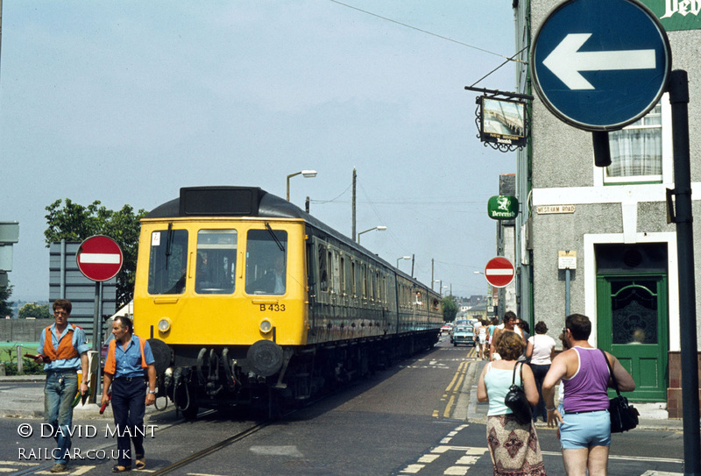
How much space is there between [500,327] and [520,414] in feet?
36.1

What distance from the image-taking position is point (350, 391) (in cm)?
2036

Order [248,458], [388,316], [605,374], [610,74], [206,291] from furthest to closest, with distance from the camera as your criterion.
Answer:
1. [388,316]
2. [206,291]
3. [248,458]
4. [605,374]
5. [610,74]

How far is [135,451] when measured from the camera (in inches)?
365

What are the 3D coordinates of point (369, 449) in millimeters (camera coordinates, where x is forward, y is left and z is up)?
(10734, -222, -2493)

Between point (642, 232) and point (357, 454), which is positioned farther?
point (642, 232)

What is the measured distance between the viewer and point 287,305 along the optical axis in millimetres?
13773

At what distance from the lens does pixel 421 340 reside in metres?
44.2

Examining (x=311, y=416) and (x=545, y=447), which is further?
(x=311, y=416)

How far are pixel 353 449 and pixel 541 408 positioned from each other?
5739mm

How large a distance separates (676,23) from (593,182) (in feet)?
10.2

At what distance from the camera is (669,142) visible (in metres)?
16.0

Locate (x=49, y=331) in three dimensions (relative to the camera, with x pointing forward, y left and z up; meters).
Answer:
(9.49, 3.14, -0.98)

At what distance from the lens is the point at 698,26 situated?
1593 cm

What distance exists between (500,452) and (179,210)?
8761 millimetres

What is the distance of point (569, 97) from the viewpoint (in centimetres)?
421

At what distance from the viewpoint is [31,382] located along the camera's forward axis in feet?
75.8

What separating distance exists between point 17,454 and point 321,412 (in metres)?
6.17

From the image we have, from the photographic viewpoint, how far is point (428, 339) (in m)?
48.5

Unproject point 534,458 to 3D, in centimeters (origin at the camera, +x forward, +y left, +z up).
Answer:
(671, -136, -162)

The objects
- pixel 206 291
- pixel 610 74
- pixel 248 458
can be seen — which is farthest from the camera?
pixel 206 291

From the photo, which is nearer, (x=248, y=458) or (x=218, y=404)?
(x=248, y=458)

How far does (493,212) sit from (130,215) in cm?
3802
